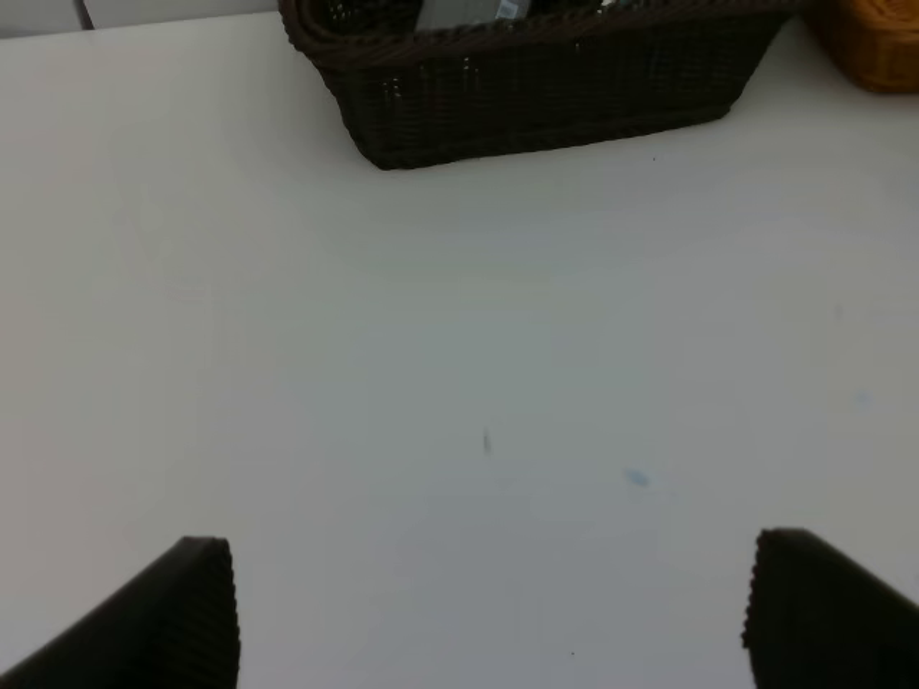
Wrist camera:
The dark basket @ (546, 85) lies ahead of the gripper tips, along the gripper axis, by 43.2 centimetres.
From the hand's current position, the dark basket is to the right.
